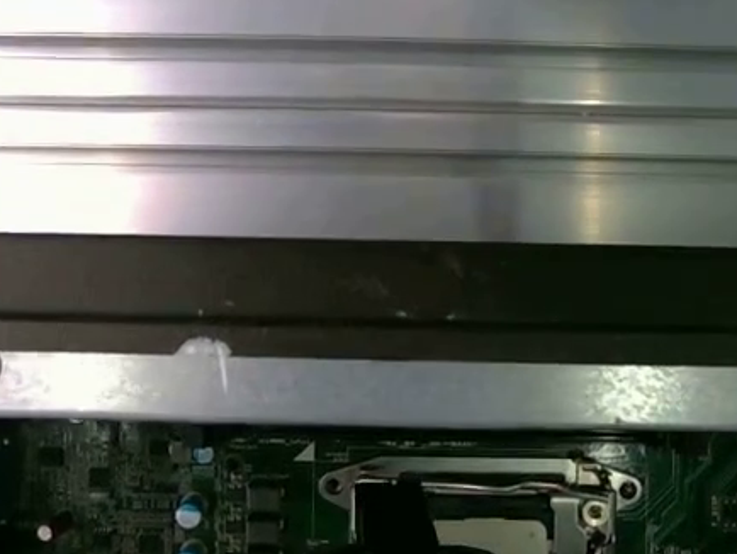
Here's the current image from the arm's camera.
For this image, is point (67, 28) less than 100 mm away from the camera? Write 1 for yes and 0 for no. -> 0
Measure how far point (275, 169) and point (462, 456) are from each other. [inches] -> 4.6
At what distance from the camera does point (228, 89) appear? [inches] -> 9.4
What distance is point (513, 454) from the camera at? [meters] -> 0.217
